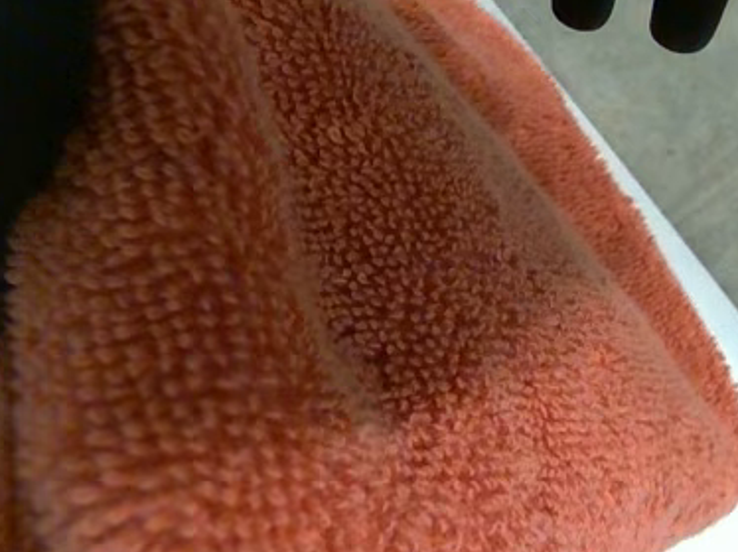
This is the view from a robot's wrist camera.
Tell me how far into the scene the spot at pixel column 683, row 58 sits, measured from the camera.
About 65.6 centimeters
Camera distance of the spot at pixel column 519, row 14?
About 75.0 centimeters
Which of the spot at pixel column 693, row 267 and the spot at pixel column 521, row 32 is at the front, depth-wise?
The spot at pixel column 693, row 267
